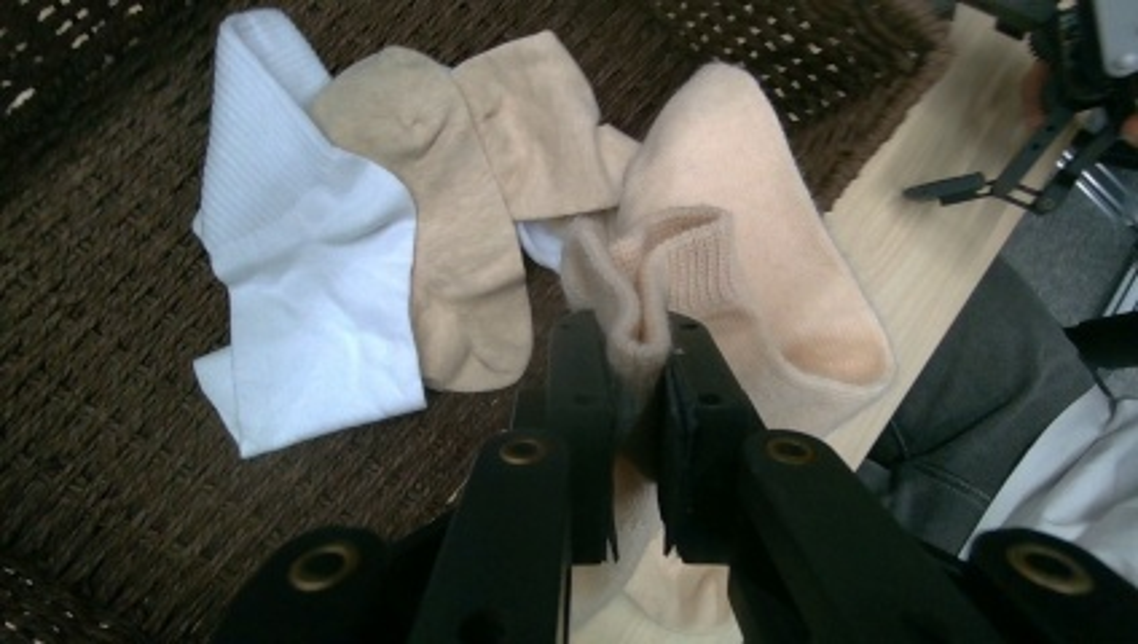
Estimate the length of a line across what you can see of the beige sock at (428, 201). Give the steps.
True size ≈ 15.6 cm
Edge pixels: (368, 59), (506, 385)
Apparent size = sqrt((506 - 368)^2 + (385 - 59)^2) = 354 px
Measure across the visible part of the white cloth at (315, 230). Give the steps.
True size ≈ 8.7 cm
Edge pixels: (199, 235), (413, 226)
Apparent size = sqrt((413 - 199)^2 + (235 - 226)^2) = 214 px
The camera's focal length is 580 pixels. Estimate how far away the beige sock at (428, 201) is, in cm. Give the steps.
Depth = focal length * true size / apparent size = 580 * 15.6 / 354 = 25.6 cm
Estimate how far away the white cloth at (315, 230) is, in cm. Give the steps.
Depth = focal length * true size / apparent size = 580 * 8.7 / 214 = 23.6 cm
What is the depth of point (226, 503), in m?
0.258
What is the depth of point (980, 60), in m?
0.363
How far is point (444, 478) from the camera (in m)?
0.278
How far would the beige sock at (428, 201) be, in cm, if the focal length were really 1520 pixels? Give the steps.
Depth = focal length * true size / apparent size = 1520 * 15.6 / 354 = 67.0 cm
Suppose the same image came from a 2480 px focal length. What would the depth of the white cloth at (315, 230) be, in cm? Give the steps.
Depth = focal length * true size / apparent size = 2480 * 8.7 / 214 = 100.8 cm
